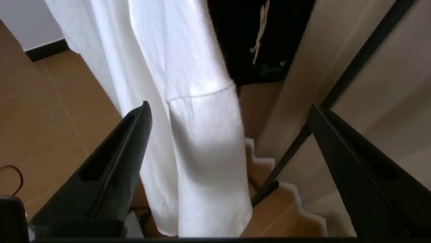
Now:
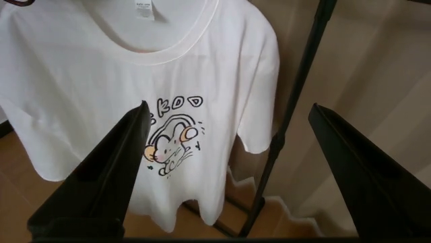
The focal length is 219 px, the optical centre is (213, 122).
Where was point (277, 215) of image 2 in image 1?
[286, 202]
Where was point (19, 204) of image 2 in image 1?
[58, 116]
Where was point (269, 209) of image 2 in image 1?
[280, 194]
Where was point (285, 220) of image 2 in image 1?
[293, 210]
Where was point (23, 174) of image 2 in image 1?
[67, 91]
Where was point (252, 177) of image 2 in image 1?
[272, 158]
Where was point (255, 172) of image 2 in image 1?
[278, 154]
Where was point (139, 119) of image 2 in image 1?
on the gripper
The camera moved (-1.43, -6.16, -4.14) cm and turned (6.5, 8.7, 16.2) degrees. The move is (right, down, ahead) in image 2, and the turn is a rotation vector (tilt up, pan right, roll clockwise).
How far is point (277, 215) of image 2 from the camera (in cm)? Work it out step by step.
Same point in image 1: (286, 202)
Lens distortion: small
With the camera's turn undone = (286, 202) rotated by (-6.5, -8.7, -16.2) degrees = (276, 207)
Disparity in y = 207 - 215 = -8 px, too small to triangulate
Depth by eye ≈ 120.2 cm
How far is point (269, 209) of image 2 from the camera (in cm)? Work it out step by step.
Same point in image 1: (280, 194)
Lens distortion: small
With the camera's turn undone = (280, 194) rotated by (-6.5, -8.7, -16.2) degrees = (268, 201)
Disparity in y = 201 - 209 = -8 px, too small to triangulate
Depth by eye ≈ 122.4 cm
